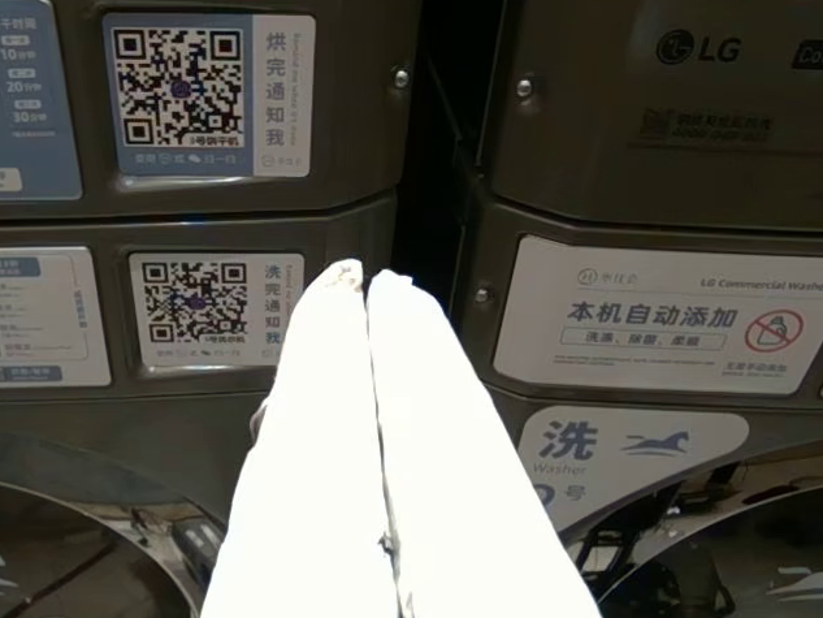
| the QR sticker seen at (178, 63) - width | 0.061m |
| the QR sticker seen at (178, 63) depth | 0.409m |
